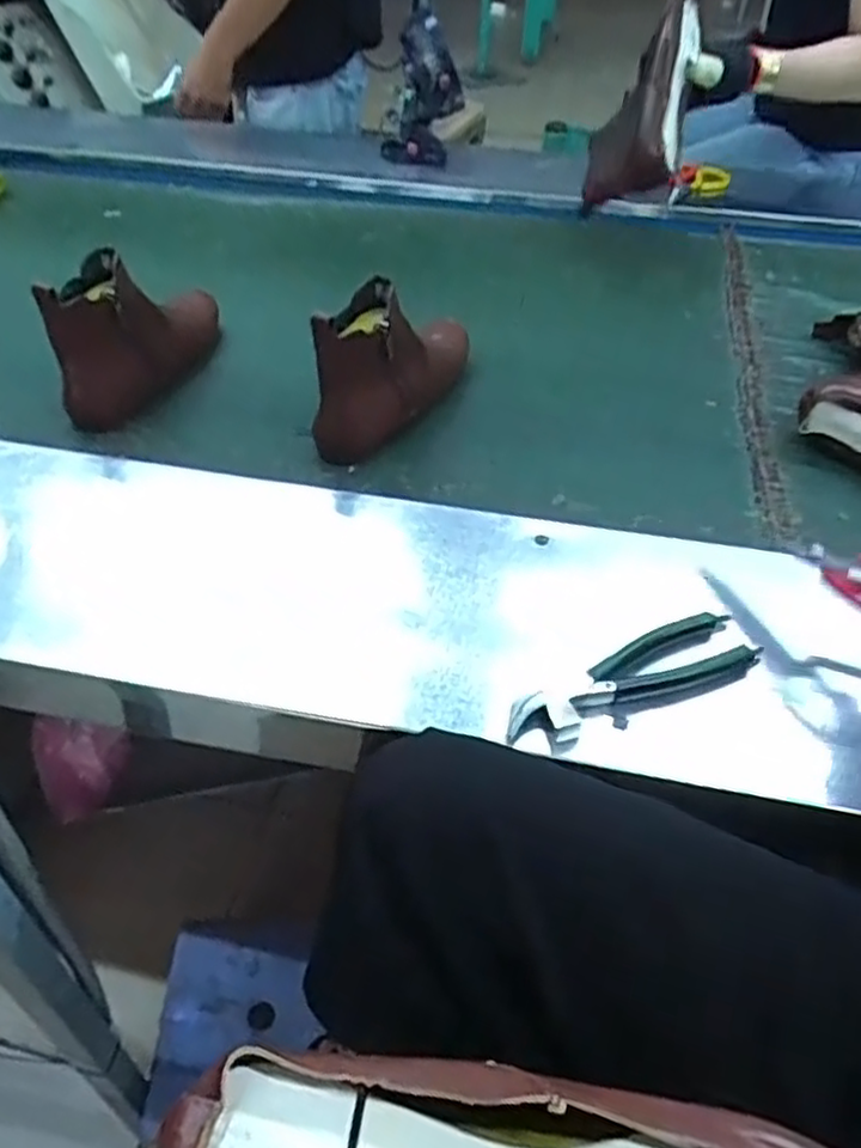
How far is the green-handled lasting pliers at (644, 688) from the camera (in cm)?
54.2
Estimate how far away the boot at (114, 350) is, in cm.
82.6
